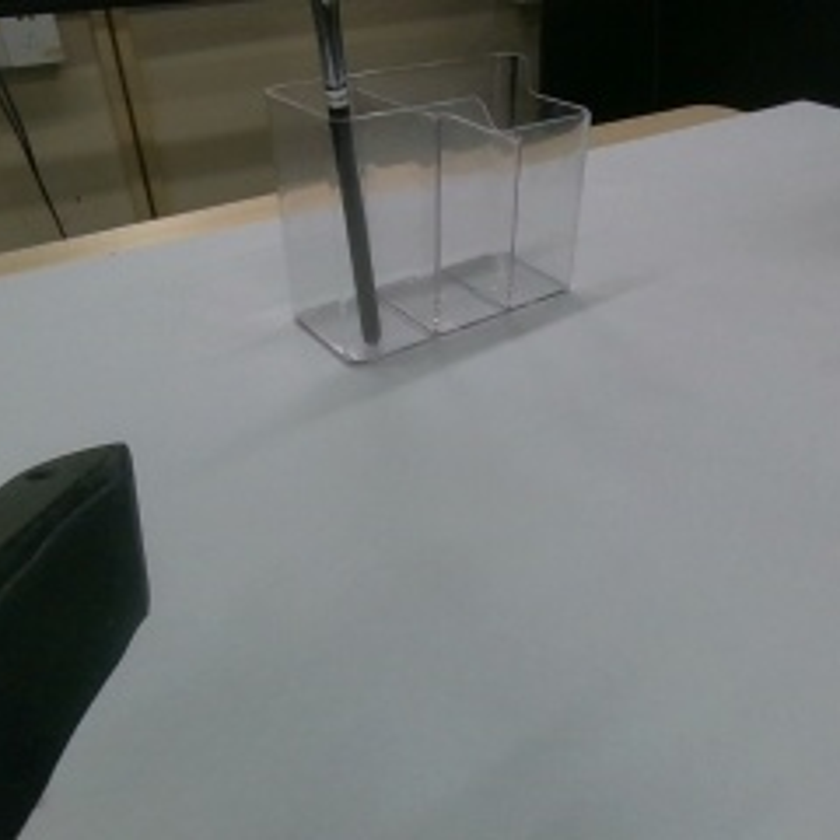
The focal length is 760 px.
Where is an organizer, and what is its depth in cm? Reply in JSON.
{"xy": [470, 148], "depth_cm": 29.5}
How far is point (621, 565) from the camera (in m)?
0.228
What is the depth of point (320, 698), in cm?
19.2
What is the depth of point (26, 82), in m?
1.248
